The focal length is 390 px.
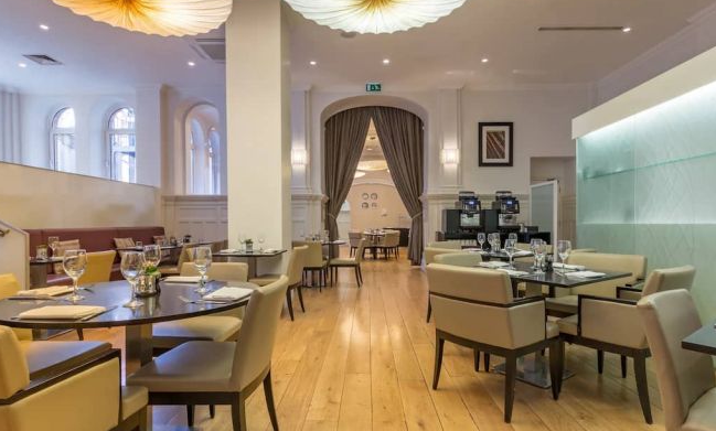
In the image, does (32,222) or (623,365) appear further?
(32,222)

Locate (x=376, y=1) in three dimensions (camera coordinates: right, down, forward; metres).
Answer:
(0.16, -1.82, 3.40)

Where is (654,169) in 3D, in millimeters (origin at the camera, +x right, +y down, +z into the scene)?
(3010, -466, 3938)

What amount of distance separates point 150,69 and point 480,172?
6.84 m

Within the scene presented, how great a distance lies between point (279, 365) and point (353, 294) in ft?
9.37

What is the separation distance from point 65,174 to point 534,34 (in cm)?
780

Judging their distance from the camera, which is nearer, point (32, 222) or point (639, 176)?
point (639, 176)

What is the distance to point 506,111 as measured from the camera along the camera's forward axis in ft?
27.3

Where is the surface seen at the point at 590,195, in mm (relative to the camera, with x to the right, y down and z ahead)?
(2908, -243, 4854)

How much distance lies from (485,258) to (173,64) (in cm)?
656

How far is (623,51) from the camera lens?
6.59 meters

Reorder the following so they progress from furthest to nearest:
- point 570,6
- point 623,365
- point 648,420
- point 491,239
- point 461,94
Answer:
point 461,94
point 570,6
point 491,239
point 623,365
point 648,420

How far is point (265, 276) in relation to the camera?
487 cm

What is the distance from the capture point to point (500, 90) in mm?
8345

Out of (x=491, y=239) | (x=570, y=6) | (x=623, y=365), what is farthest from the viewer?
(x=570, y=6)

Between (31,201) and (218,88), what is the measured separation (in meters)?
4.17

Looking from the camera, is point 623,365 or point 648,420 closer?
point 648,420

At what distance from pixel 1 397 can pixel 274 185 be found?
4068 millimetres

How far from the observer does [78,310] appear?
5.13 feet

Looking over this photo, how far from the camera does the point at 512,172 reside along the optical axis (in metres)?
8.27

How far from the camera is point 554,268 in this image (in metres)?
2.89

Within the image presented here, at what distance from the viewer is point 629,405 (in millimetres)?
2354

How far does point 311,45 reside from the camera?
644 cm
